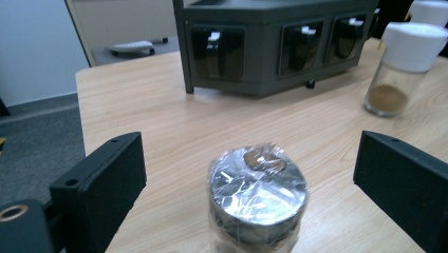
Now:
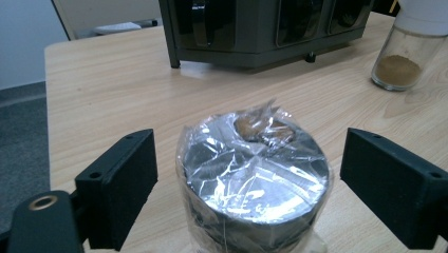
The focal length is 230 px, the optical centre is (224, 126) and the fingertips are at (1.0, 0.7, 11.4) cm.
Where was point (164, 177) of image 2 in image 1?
[184, 191]
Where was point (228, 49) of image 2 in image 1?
[237, 78]
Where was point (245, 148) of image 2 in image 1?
[251, 175]
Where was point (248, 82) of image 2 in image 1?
[254, 107]
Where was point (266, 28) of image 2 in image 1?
[270, 62]
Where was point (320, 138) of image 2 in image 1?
[316, 160]
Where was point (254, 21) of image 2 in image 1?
[259, 56]
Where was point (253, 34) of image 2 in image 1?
[258, 66]
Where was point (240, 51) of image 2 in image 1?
[247, 80]
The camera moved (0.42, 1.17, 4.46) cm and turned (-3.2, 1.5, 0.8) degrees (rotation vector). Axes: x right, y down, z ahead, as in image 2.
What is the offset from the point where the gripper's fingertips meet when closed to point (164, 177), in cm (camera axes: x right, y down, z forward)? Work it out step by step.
Match in image 1: (184, 191)
Lens distortion: small
Without the rotation = (184, 191) rotated by (3.2, -1.5, -0.8) degrees = (179, 178)
Disparity in x = 179 - 164 = 15 px
Pixels from centre = 179 - 224 = -45 px
Depth = (focal length * move right - pixels from centre * move ahead) / disparity = (230 * 0.42 - (-45) * 4.46) / 15 = (96.6 - (-200.7)) / 15 = 297.3 / 15 = 19.8 cm
Right of the camera = (x - centre x) * depth / focal length = (164 - 224) * 19.8 / 230 = -5.2 cm
Down from the camera = (y - centre y) * depth / focal length = (177 - 126) * 19.8 / 230 = 4.4 cm
Offset = (right, down, depth) - fingertips = (-5.2, 4.4, 19.8) - (1.0, 0.7, 11.4) = (-6.2, 3.7, 8.4) cm
Would the fingertips close on that exact spot? no
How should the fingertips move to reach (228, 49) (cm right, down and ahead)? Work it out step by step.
Match in image 1: (237, 78)
Lens distortion: small, but the parallax is too slight for a reliable depth
Estimated depth ~ 32.6 cm
Right of the camera ~ 0.7 cm
Down from the camera ~ -11.1 cm
Offset = (right, down, depth) - fingertips = (0.7, -11.1, 32.6) - (1.0, 0.7, 11.4) = (-0.3, -11.8, 21.2) cm
Would the fingertips close on that exact spot? no
